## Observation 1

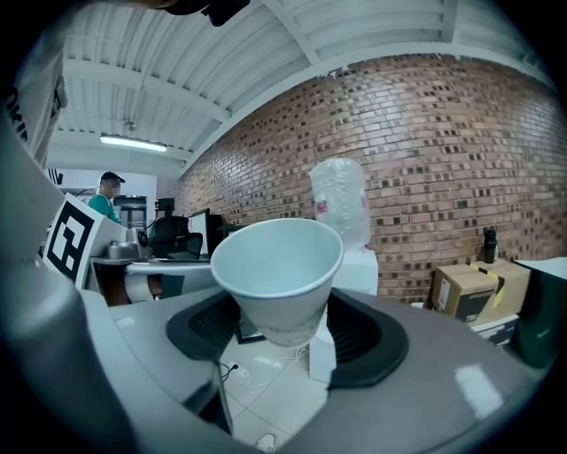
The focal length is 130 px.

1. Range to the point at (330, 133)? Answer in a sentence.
Relative to the camera, the point at (330, 133) sits at a depth of 87.3 centimeters.
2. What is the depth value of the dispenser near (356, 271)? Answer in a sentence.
The distance from the camera to the dispenser near (356, 271) is 45.6 centimeters.
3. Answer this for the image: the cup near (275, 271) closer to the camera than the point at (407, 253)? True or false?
True
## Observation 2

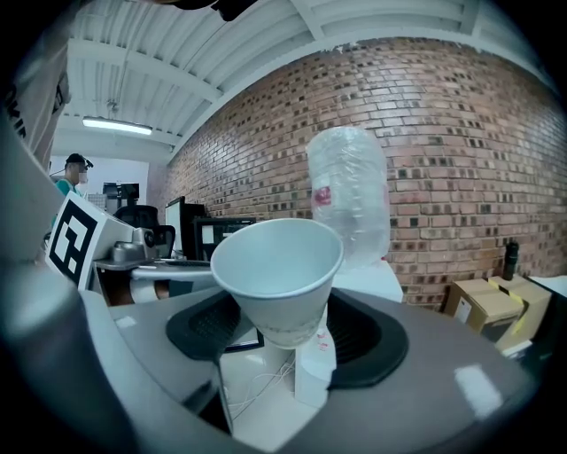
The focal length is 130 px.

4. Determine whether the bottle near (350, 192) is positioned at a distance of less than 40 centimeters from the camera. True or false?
True
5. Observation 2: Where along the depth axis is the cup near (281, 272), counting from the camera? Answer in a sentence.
Seen from the camera, the cup near (281, 272) lies at a depth of 9.7 centimeters.
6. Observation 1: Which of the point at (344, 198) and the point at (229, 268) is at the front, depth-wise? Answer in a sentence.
Checking the point at (344, 198) against the point at (229, 268), the one with less depth is the point at (229, 268).
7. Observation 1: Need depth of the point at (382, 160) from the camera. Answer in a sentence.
The z-distance from the camera to the point at (382, 160) is 70.0 centimeters.
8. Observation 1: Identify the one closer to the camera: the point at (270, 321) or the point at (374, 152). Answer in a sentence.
The nearer to the camera, of the point at (270, 321) and the point at (374, 152), is the point at (270, 321).
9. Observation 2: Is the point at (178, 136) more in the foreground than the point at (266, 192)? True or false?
False
